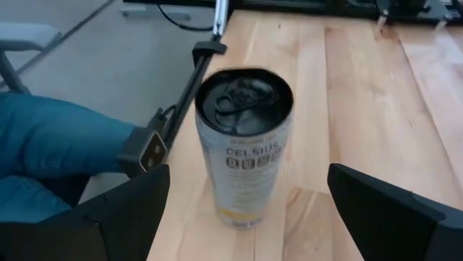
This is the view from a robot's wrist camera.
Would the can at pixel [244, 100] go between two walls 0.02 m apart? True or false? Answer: False
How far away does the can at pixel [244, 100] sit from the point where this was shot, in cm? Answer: 13.2 cm
